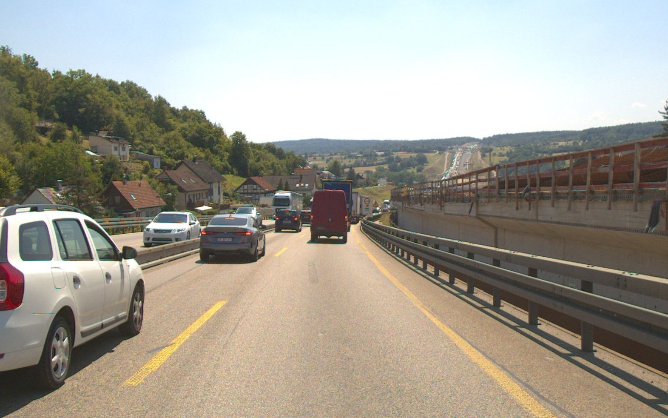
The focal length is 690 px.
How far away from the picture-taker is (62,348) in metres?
5.86

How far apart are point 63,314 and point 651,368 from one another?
6.27m

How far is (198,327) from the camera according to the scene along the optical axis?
910cm

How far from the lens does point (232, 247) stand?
66.4ft

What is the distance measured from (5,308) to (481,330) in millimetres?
6349

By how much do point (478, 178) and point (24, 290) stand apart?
33.8 meters

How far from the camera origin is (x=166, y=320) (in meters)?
9.62

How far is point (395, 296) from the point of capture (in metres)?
13.2

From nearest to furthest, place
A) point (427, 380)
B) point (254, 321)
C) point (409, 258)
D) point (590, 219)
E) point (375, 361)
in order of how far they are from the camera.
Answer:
1. point (427, 380)
2. point (375, 361)
3. point (254, 321)
4. point (590, 219)
5. point (409, 258)

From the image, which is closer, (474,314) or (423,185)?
(474,314)

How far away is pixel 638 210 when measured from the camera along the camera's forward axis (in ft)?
62.6

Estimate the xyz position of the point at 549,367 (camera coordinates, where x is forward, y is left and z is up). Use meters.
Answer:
(7.24, -2.25, -1.58)

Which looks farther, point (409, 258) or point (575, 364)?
point (409, 258)

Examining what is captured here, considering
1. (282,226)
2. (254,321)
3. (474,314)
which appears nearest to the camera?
(254,321)

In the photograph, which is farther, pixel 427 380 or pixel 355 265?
pixel 355 265

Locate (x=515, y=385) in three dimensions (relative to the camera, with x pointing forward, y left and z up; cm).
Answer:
(627, -165, -153)

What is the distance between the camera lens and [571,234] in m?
26.1

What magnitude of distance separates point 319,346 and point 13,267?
12.2ft

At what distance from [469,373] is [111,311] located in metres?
3.82

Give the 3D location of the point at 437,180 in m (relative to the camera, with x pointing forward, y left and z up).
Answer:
(49.45, -7.44, 1.95)

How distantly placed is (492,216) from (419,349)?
27672mm

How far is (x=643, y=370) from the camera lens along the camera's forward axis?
23.5ft

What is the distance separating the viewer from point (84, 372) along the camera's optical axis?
649 cm
